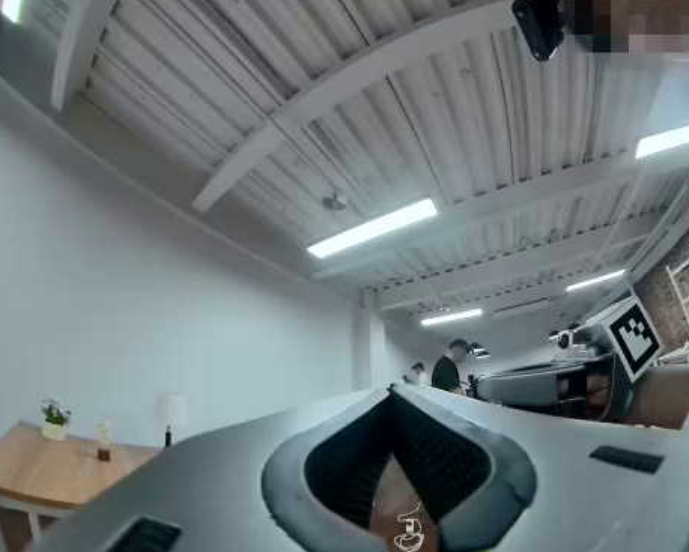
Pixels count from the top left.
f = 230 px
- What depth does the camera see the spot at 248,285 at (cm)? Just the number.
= 247.8
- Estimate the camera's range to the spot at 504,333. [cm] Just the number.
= 438.0
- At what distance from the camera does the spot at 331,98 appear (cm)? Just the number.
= 109.2
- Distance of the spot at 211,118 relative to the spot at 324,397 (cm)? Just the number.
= 323.7
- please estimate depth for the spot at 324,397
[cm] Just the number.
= 286.1
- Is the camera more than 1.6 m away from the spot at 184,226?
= Yes
